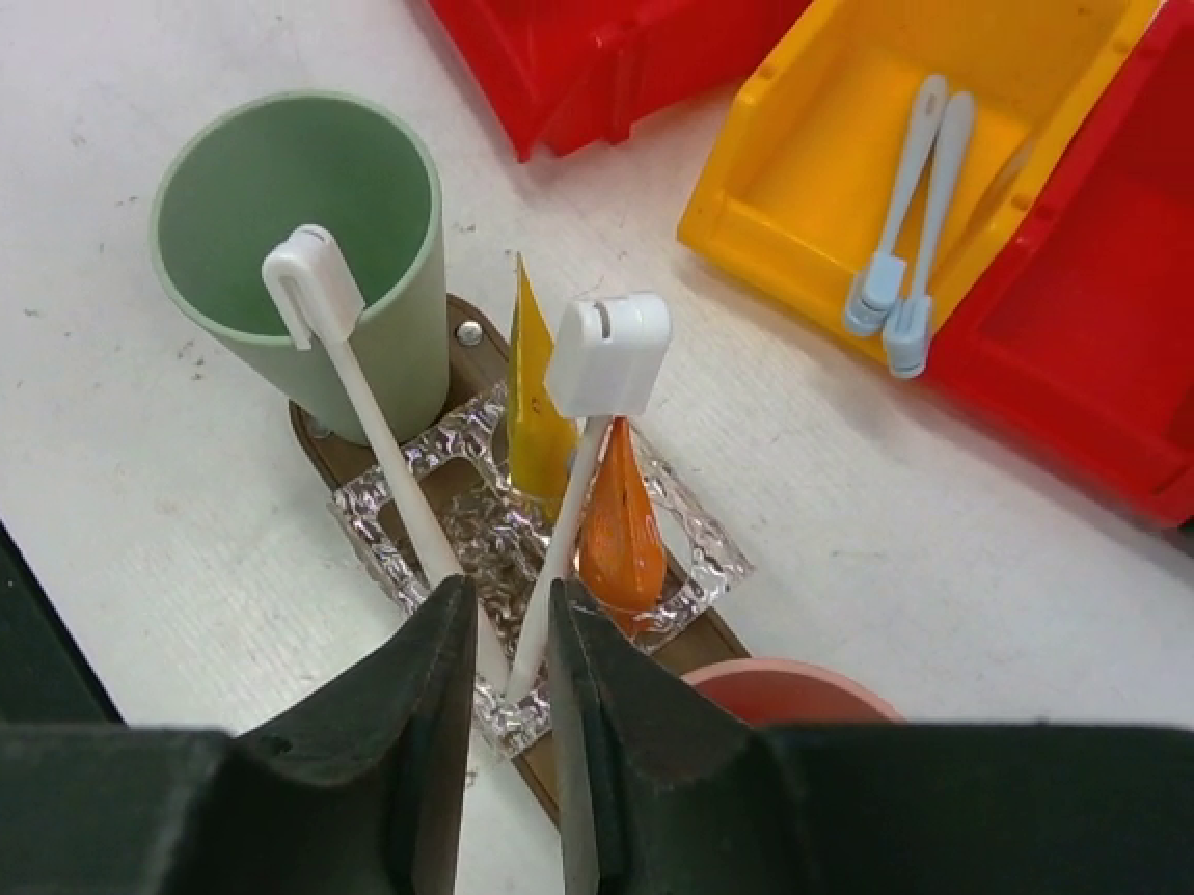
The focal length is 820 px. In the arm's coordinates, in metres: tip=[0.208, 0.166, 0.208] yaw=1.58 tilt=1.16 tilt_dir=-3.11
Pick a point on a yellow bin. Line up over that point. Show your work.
Yellow bin: at (790, 198)
Where the gripper would land: (533, 652)
Offset right in the picture: about 0.122 m
Offset up in the picture: about 0.231 m
Picture right, in the arm's axes = (cos(yaw), sin(yaw)) = (cos(1.58), sin(1.58)) = (-0.009, 1.000)
Picture up, in the arm's axes = (-sin(yaw), cos(yaw)) = (-1.000, -0.009)
Move = offset right * picture right + offset up * picture up = 0.122 * (-0.009, 1.000) + 0.231 * (-1.000, -0.009) = (-0.232, 0.120) m
New position = tip + move = (0.208, 0.166) + (-0.232, 0.120) = (-0.024, 0.286) m
Length of the move = sqrt((-0.232)^2 + 0.120^2) = 0.261 m
Lined up to begin with (within 0.02 m)? 0.261 >= 0.02, so no
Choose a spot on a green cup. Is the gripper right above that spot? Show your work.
Green cup: at (291, 160)
Where the gripper would land: (533, 652)
Offset right in the picture: about -0.079 m
Offset up in the picture: about 0.159 m
Picture right, in the arm's axes = (cos(yaw), sin(yaw)) = (cos(1.58), sin(1.58)) = (-0.009, 1.000)
Picture up, in the arm's axes = (-sin(yaw), cos(yaw)) = (-1.000, -0.009)
Move = offset right * picture right + offset up * picture up = -0.079 * (-0.009, 1.000) + 0.159 * (-1.000, -0.009) = (-0.158, -0.080) m
New position = tip + move = (0.208, 0.166) + (-0.158, -0.080) = (0.050, 0.086) m
Length of the move = sqrt((-0.158)^2 + (-0.080)^2) = 0.177 m
Lined up (within 0.02 m)? 0.177 >= 0.02, so no
